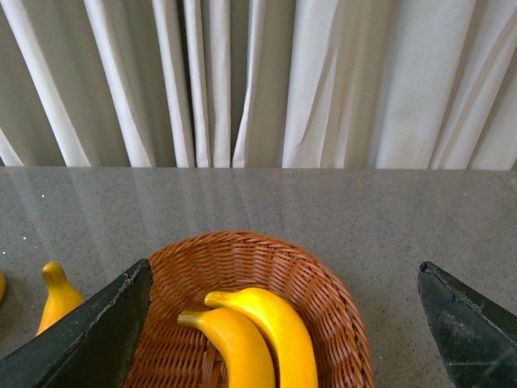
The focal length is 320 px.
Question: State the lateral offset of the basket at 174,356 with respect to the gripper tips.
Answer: 90 mm to the left

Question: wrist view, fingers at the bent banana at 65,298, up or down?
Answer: down

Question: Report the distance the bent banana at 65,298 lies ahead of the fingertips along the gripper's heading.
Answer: 136 mm

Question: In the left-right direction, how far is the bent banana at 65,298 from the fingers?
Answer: 190 mm to the left

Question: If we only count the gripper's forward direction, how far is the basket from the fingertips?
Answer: 116 mm

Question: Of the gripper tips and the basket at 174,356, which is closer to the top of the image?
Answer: the gripper tips

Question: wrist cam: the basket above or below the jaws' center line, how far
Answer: 219 mm down

